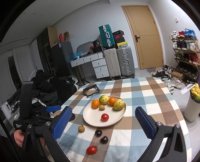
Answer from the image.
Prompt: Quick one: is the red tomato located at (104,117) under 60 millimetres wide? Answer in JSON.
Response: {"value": true}

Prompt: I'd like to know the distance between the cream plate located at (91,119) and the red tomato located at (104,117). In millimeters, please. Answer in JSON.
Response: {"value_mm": 74}

